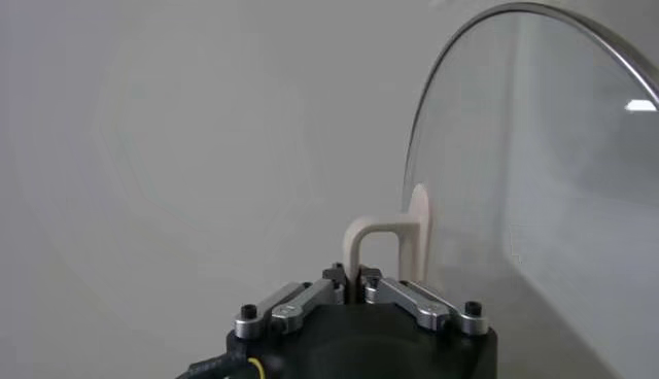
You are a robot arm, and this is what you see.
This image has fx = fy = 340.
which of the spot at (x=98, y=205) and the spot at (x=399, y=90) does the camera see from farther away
the spot at (x=98, y=205)

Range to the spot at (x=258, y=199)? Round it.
63 centimeters

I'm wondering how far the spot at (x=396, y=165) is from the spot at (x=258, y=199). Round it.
26 centimeters

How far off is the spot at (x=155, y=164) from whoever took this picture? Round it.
63 centimeters

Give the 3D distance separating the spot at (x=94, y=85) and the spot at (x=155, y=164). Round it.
17 centimeters

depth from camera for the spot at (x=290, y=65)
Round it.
57 centimeters

